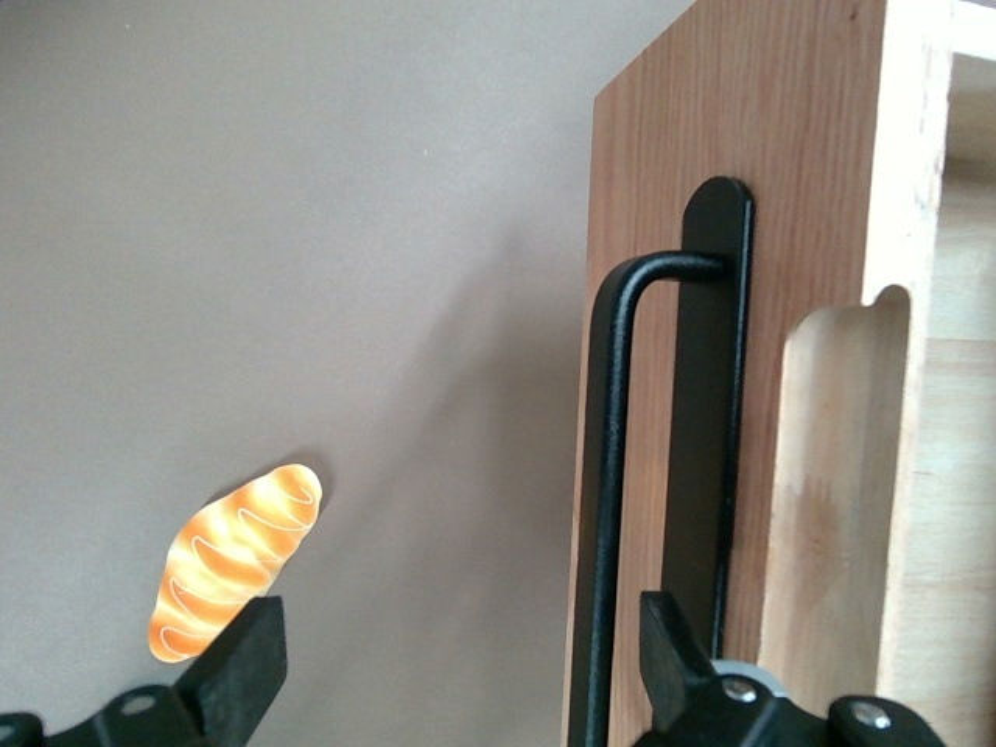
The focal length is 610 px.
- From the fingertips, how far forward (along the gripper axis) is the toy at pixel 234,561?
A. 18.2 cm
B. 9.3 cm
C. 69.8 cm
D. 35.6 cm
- A.
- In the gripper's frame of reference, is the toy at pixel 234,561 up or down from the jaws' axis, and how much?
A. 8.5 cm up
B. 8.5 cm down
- B.
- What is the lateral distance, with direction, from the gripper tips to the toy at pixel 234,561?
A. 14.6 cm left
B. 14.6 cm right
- A.
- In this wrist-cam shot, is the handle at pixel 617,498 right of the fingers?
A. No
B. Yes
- B.
